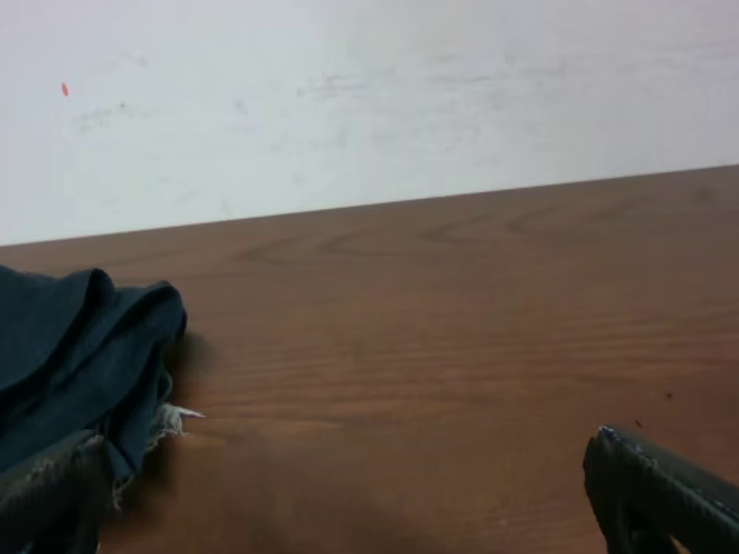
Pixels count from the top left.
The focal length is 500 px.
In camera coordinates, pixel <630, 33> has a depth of 0.567 metres.
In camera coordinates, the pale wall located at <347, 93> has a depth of 0.545 metres.
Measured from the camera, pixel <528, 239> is 0.524 metres away.
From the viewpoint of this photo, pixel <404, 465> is 0.293 metres away.
